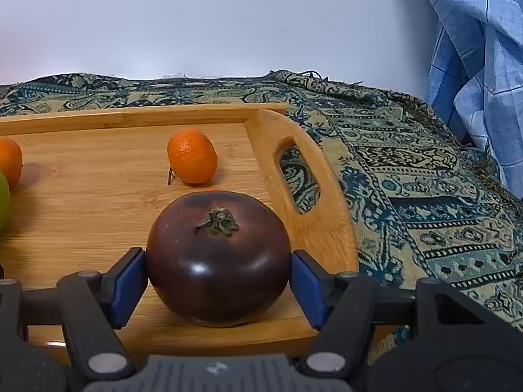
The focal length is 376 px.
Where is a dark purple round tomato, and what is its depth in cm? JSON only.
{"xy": [217, 256], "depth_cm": 12.8}
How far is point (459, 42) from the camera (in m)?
0.533
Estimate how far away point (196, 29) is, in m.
0.619
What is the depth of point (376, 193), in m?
0.285
